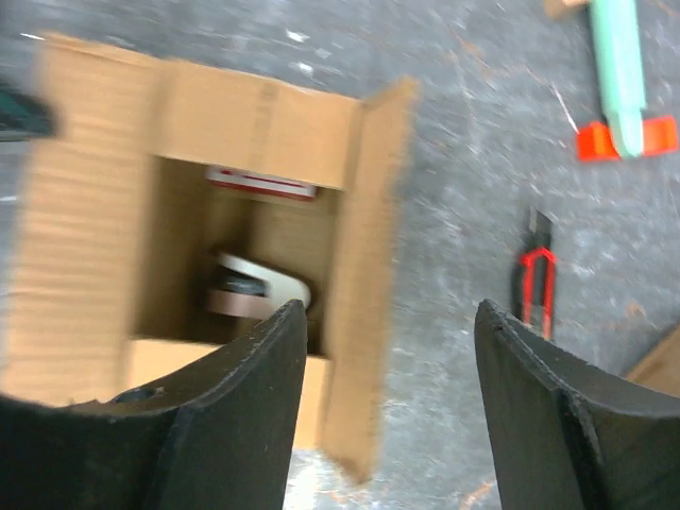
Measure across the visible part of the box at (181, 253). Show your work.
Real span ≈ 16.0 cm
Edge pixels: (19, 233), (390, 280)
Span in pixels = √((390 - 19)² + (280 - 233)²) = 374 px
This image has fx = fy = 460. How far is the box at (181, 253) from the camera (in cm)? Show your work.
Distance from the camera = focal length × real span / span in pixels = 460 × 16.0 / 374 = 19.7 cm
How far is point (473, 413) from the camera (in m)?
0.366
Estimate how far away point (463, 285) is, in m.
0.364
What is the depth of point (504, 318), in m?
0.124
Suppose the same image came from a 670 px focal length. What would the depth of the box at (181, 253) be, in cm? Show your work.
Distance from the camera = focal length × real span / span in pixels = 670 × 16.0 / 374 = 28.7 cm
